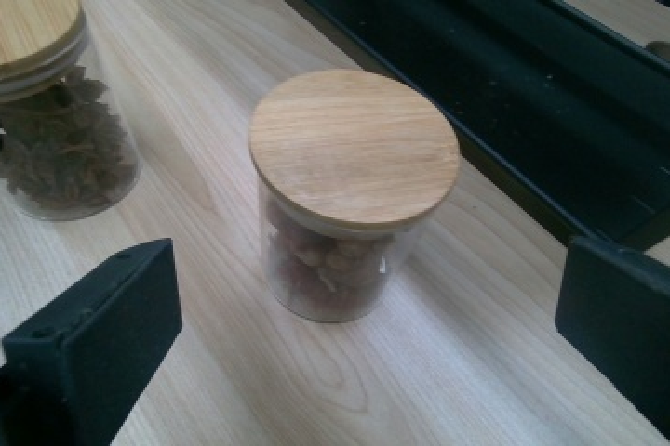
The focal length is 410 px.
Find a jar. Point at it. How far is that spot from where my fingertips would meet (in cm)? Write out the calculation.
Where the fingertips would meet: pixel (360, 246), depth ≈ 11.2 cm
Jar: pixel (354, 153), depth ≈ 12.5 cm
Forward = object depth - fingertip depth = 12.5 - 11.2 = 1.3 cm
Right of the fingertips ≈ -0.1 cm
Down from the fingertips ≈ -2.8 cm
Distance = √(forward² + right² + down²) = √(1.3² + (-0.1)² + (-2.8)²) = 3.1 cm
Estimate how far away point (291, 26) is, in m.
0.303
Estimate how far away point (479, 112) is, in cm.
25.2
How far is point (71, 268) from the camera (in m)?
0.182
